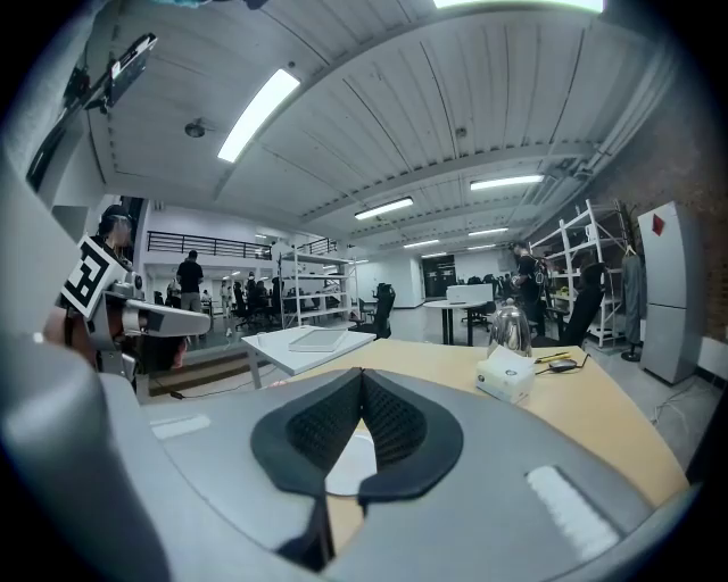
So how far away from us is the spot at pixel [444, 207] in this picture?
12.1 feet
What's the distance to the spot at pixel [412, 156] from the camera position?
6.8 feet
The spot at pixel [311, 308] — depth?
13.6 feet
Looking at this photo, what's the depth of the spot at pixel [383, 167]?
7.6 feet
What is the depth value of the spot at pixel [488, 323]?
10.9 feet
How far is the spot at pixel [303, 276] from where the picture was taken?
10.7 feet
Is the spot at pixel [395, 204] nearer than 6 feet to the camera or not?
no
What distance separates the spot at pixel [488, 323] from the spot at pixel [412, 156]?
12.0 feet
